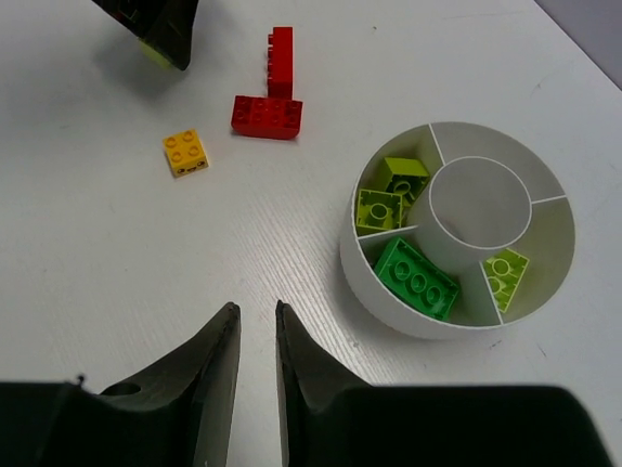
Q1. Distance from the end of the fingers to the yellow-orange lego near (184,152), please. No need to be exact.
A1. 27 cm

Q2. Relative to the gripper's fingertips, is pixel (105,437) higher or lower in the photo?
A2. lower

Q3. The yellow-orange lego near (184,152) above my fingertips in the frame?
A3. yes

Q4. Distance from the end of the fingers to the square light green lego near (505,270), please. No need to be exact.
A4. 25 cm

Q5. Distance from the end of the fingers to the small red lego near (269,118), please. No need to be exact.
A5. 28 cm

